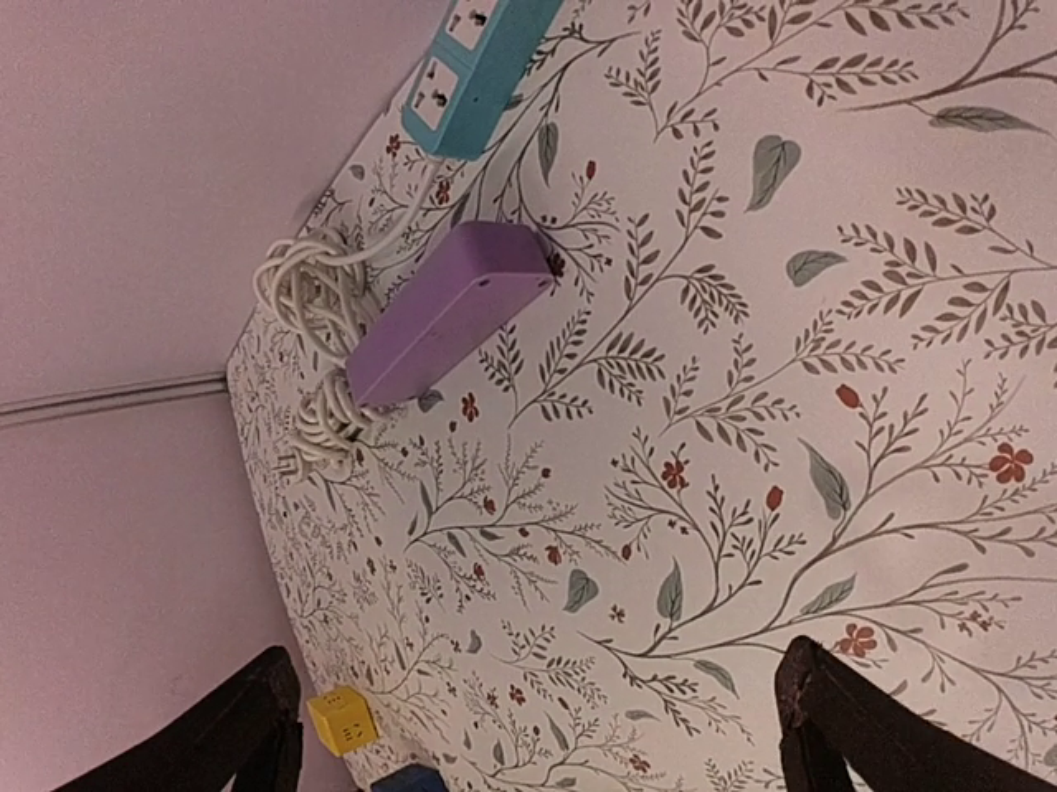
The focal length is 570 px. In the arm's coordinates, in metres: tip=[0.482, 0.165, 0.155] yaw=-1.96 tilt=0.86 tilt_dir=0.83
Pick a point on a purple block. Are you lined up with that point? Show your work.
Purple block: pixel (486, 271)
Spot straight below the gripper: (819, 485)
Gap right in the picture ≈ -0.131 m
Gap up in the picture ≈ 0.080 m
Picture right, in the arm's axes = (cos(yaw), sin(yaw)) = (cos(-1.96), sin(-1.96)) = (-0.379, -0.925)
Picture up, in the arm's axes = (-sin(yaw), cos(yaw)) = (0.925, -0.379)
Move = gap right * picture right + gap up * picture up = -0.131 * (-0.379, -0.925) + 0.080 * (0.925, -0.379) = (0.124, 0.091) m
Target = tip + move = (0.482, 0.165) + (0.124, 0.091) = (0.606, 0.256) m
Distance to move = sqrt(0.124^2 + 0.091^2) = 0.154 m
Lined up (within 0.02 m)? 0.154 >= 0.02, so no
